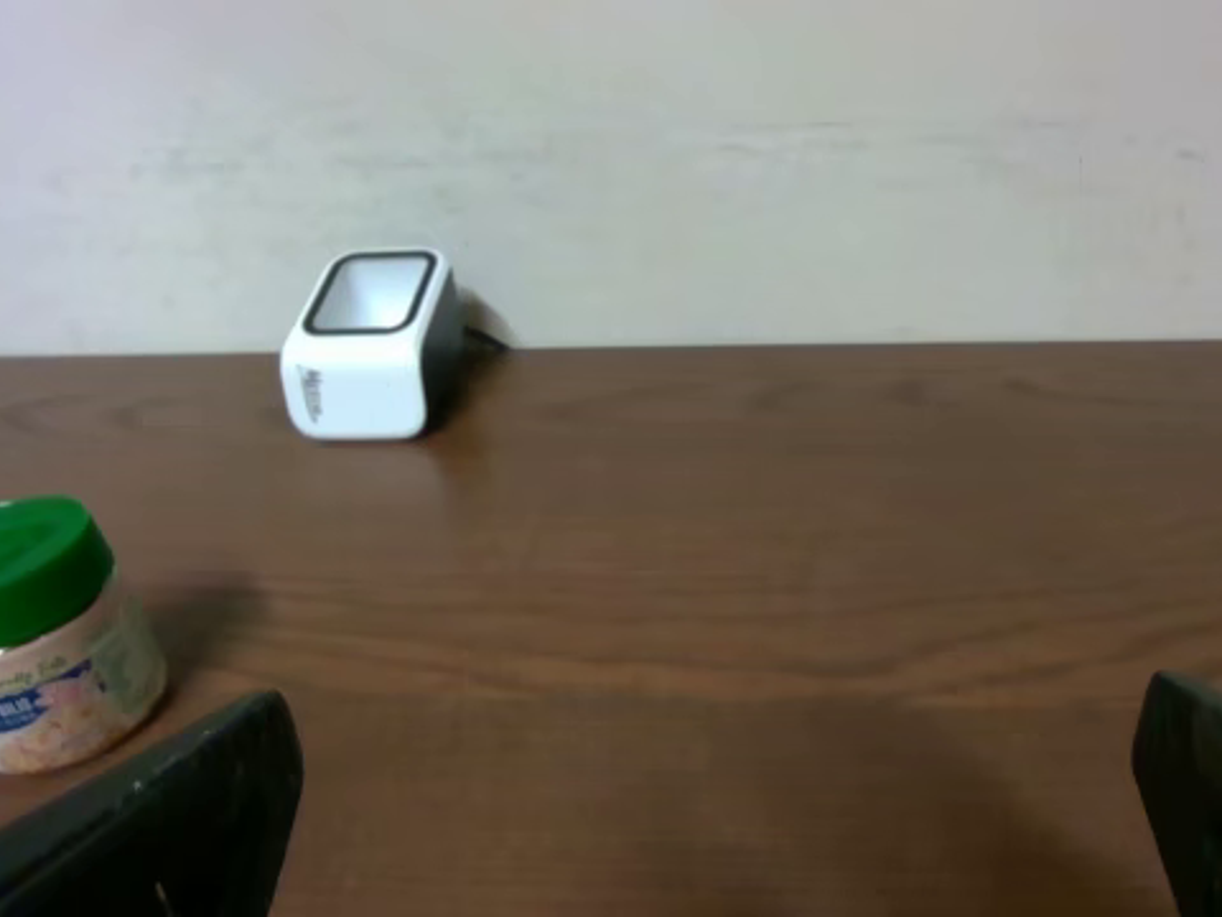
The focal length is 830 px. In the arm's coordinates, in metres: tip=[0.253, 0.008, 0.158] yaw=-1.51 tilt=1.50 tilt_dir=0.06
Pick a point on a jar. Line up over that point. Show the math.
Jar: at (31, 658)
Where the gripper would land: below the picture
Error right in the picture ≈ -0.237 m
Error up in the picture ≈ 0.143 m
Picture right, in the arm's axes = (cos(yaw), sin(yaw)) = (cos(-1.51), sin(-1.51)) = (0.061, -0.998)
Picture up, in the arm's axes = (-sin(yaw), cos(yaw)) = (0.998, 0.061)
Move = error right × picture right + error up × picture up = -0.237 × (0.061, -0.998) + 0.143 × (0.998, 0.061) = (0.128, 0.245) m
New position = tip + move = (0.253, 0.008) + (0.128, 0.245) = (0.381, 0.253) m
Distance to move = √(0.128² + 0.245²) = 0.276 m
Lined up before the move (within 0.02 m)? 0.276 ≥ 0.02, so no
